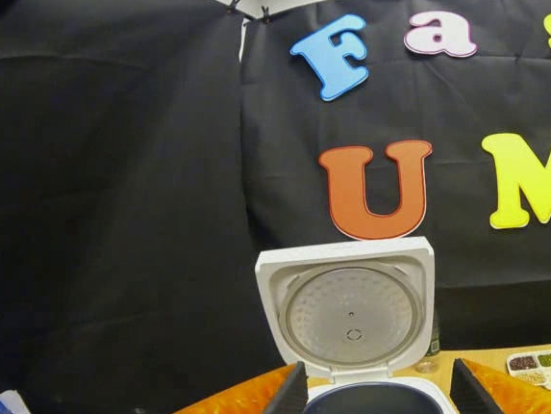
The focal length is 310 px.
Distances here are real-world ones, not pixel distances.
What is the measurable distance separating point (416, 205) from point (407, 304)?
47.2cm

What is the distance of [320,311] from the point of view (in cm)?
38.7

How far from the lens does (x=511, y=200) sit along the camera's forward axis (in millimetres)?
619

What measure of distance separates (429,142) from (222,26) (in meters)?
0.89

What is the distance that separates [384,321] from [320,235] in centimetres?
51.3

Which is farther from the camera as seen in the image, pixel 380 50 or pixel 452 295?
pixel 380 50

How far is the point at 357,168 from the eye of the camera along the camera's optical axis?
838 mm

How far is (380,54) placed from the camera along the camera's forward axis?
82.4 cm

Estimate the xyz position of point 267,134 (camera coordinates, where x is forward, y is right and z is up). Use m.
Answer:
(0.958, -0.035, 0.258)

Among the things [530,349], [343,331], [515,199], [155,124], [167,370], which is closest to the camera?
[343,331]

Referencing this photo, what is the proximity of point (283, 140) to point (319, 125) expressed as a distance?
12.2cm

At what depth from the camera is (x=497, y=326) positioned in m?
0.60

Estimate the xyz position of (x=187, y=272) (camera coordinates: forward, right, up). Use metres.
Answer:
(0.800, -0.248, -0.190)

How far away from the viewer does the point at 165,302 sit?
0.75 metres

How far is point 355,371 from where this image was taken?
15.41 inches

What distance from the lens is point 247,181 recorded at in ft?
3.19

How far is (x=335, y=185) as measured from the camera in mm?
864

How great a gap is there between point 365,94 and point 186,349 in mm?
967

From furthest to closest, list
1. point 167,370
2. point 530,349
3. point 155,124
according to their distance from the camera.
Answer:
1. point 155,124
2. point 167,370
3. point 530,349

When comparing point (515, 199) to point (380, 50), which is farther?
point (380, 50)

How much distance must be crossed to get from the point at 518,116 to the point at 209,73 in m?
0.96

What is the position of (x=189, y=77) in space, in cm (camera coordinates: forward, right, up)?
(87.4, -30.6, 45.1)

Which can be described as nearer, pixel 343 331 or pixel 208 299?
pixel 343 331
